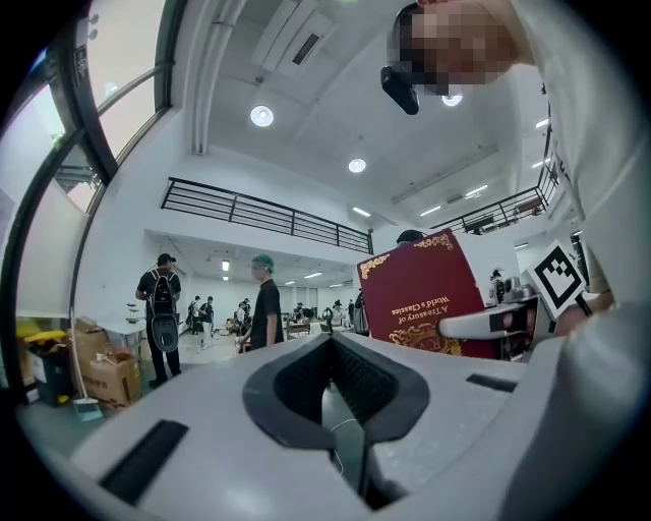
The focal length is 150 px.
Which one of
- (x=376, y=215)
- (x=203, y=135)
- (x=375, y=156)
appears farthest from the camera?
(x=376, y=215)

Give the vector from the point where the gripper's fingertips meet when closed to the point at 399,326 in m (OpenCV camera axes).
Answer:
(0.100, 0.048, 0.096)

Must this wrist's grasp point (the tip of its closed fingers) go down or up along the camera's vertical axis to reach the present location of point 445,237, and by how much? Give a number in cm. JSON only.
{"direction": "up", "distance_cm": 8.6}

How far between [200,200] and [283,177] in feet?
8.026

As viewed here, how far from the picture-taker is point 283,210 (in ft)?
13.157

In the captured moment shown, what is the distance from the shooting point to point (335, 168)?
537.8 cm

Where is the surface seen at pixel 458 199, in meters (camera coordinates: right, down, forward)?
(6.768, -3.028, 6.206)

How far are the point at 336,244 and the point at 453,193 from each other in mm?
6907

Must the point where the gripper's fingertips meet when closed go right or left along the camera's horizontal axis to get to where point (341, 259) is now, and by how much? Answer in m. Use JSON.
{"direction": "right", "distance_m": 0.428}

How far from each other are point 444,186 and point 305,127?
257.48 inches

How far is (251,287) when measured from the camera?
7047 mm

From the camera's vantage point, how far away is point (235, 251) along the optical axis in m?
3.580

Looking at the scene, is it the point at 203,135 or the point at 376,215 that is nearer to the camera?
the point at 203,135

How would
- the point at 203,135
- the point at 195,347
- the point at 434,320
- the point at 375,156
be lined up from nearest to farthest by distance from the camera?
the point at 434,320
the point at 203,135
the point at 195,347
the point at 375,156

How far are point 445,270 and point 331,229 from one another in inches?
187.04

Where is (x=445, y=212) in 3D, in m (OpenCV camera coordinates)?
(6.801, -2.679, 7.375)

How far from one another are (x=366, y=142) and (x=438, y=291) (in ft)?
18.959

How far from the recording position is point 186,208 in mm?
2570

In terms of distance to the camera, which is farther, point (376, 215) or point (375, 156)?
point (376, 215)

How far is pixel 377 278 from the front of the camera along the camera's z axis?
0.782 ft

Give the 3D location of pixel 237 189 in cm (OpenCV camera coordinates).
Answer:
(-224.3, -173.6, 336.5)

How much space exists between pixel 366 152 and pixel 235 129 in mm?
4170

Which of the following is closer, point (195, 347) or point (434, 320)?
point (434, 320)

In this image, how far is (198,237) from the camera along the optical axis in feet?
8.206

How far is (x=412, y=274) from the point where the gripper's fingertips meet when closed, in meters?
0.158

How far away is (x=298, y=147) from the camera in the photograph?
4.412 metres

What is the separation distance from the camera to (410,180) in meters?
5.808
